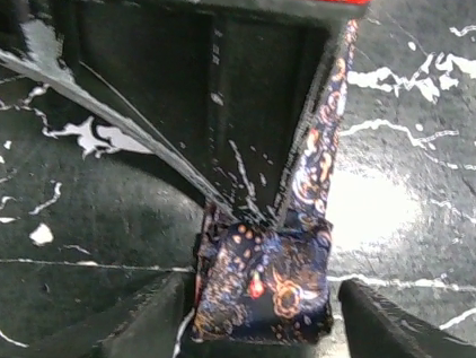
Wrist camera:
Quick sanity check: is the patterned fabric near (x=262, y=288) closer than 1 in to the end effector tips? yes
